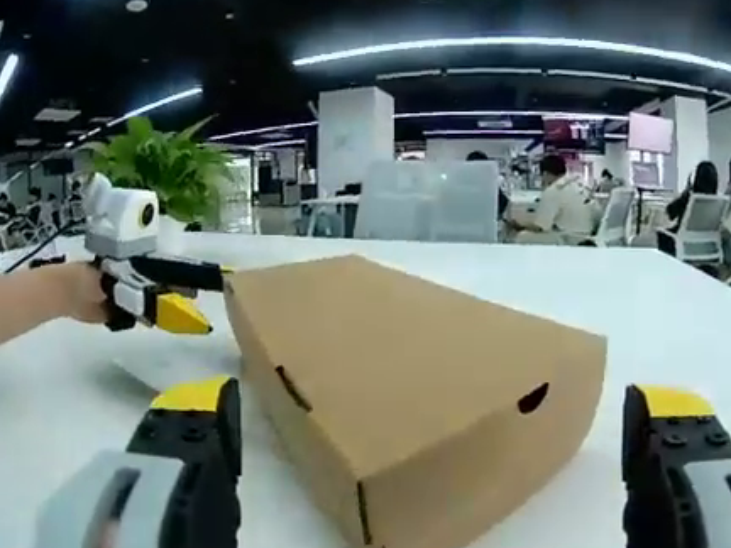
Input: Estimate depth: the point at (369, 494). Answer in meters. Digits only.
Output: 0.095
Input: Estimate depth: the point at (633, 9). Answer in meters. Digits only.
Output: 1.876
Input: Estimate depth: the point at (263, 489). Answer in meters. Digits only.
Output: 0.192
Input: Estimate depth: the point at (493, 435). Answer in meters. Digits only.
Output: 0.121
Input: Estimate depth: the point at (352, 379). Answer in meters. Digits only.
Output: 0.151
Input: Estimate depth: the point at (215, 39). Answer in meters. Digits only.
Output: 2.986
